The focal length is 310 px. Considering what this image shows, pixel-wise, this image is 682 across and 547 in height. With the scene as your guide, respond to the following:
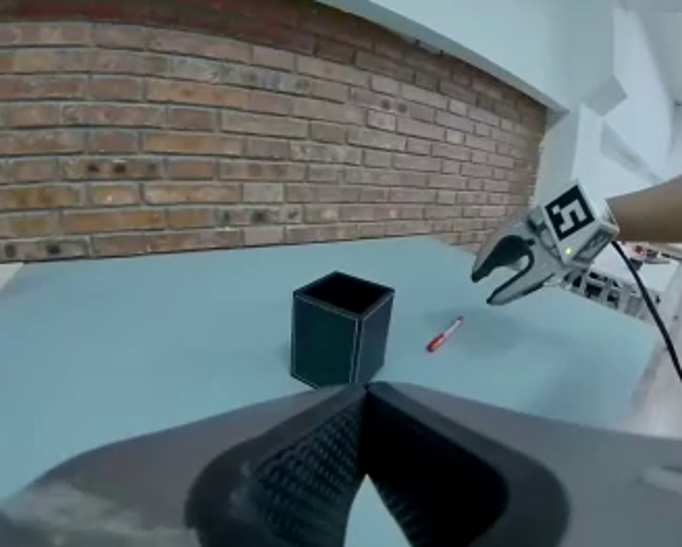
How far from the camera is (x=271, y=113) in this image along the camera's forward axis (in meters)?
0.69

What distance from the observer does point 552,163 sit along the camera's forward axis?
127.2 cm

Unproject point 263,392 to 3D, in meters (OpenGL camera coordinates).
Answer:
(-0.088, -0.137, -0.352)

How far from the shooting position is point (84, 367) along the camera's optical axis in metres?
0.33

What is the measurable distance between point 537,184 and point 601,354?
1.21 metres

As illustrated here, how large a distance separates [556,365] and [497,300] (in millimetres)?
153

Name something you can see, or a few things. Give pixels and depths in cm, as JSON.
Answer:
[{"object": "pen holder", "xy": [342, 327], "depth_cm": 32.3}]

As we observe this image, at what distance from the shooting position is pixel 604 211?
322mm

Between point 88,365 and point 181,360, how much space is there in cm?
12.0

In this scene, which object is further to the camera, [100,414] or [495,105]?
[495,105]

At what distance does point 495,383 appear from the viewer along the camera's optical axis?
0.39m

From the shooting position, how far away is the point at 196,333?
436 millimetres

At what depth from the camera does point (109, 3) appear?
1.355ft

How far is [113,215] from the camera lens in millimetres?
600

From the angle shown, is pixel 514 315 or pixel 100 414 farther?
pixel 514 315

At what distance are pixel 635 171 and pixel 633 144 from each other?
0.52 m

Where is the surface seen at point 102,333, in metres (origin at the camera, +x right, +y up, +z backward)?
(-0.338, -0.096, -0.393)

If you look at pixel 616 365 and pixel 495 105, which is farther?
pixel 495 105
